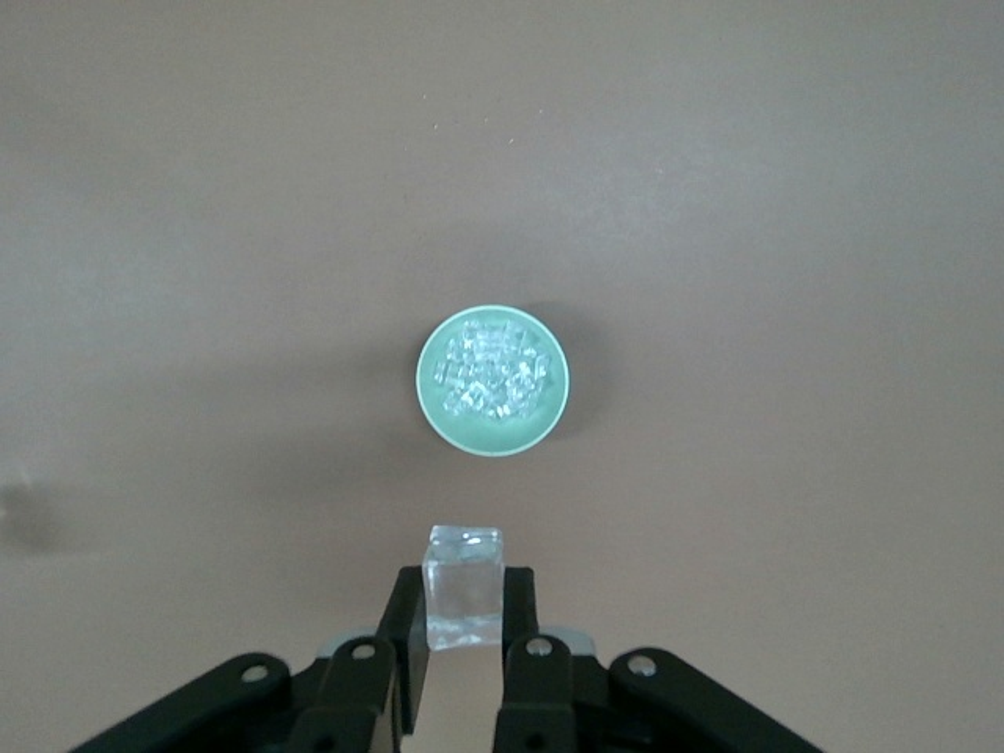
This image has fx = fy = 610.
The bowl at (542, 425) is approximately 14.3 centimeters in width.
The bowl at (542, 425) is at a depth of 56.8 centimeters.
